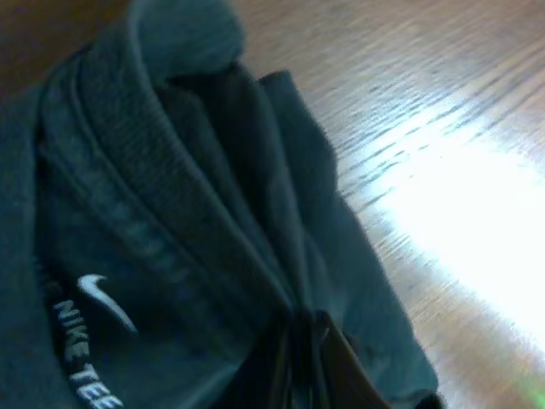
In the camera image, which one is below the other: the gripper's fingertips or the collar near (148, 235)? the gripper's fingertips
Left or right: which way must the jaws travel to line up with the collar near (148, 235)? left
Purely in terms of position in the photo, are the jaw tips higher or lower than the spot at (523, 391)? higher
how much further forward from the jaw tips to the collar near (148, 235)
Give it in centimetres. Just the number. 2.8
